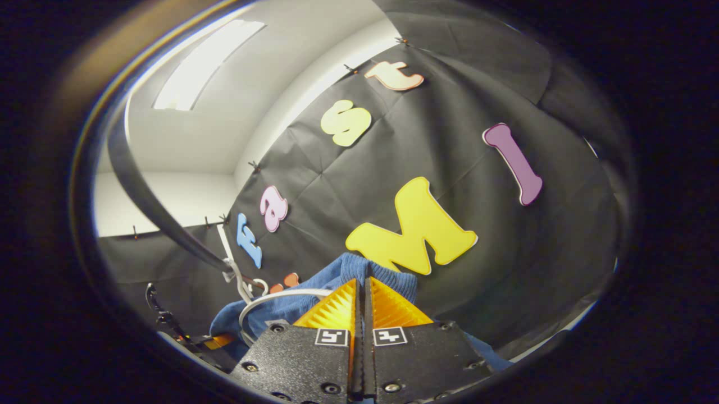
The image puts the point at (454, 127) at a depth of 0.479 meters.
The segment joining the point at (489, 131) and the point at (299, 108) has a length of 1.589 meters.
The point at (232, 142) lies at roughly 1.630 meters from the camera.
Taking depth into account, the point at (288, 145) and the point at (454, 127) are 0.733 meters apart.
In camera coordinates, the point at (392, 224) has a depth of 0.549 meters.
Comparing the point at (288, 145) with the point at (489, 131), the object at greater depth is the point at (288, 145).
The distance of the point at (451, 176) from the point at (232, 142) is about 2.296 meters.
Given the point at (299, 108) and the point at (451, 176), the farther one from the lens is the point at (299, 108).
